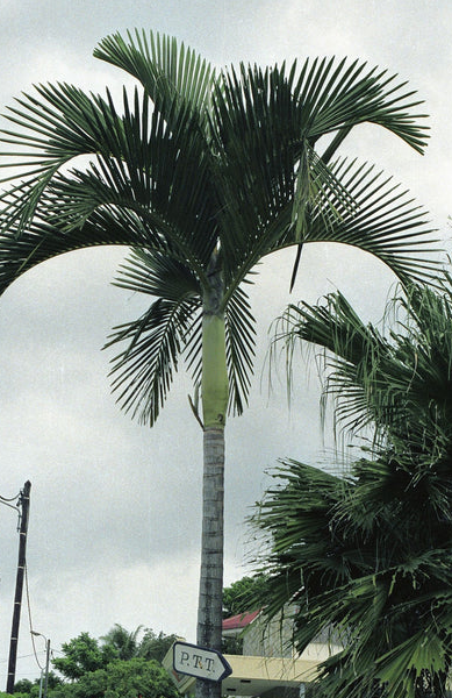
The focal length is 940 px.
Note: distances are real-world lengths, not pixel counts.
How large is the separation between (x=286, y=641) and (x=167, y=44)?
608 centimetres

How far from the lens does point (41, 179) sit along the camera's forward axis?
26.6ft

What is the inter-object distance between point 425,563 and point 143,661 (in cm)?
2841

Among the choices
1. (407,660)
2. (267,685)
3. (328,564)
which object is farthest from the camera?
(267,685)

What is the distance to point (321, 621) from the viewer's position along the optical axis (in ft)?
25.2

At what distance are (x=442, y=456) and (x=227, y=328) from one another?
4755 mm

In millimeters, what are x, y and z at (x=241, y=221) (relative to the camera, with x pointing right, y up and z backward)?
(138, 1170, -8744)

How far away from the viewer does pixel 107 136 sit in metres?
8.64

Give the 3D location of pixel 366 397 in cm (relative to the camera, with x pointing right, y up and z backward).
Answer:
(124, -42, -833)

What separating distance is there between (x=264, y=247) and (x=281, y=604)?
10.8 feet

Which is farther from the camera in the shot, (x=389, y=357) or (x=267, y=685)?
(x=267, y=685)

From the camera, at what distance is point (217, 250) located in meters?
9.36

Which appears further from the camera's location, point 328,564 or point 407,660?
point 328,564

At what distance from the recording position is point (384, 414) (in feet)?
25.7

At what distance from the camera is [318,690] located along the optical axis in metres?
7.54

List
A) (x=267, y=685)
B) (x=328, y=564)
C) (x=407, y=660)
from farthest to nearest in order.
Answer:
(x=267, y=685) → (x=328, y=564) → (x=407, y=660)

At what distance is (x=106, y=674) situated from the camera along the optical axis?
30.2 m

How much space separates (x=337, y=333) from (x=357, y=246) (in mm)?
1519

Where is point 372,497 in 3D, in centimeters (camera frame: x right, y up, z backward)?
(115, -116, -742)

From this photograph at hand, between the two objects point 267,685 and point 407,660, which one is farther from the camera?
point 267,685

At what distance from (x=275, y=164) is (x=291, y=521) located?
3.17 meters

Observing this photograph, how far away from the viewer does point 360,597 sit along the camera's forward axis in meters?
7.17

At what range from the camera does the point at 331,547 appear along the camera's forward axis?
26.0 feet
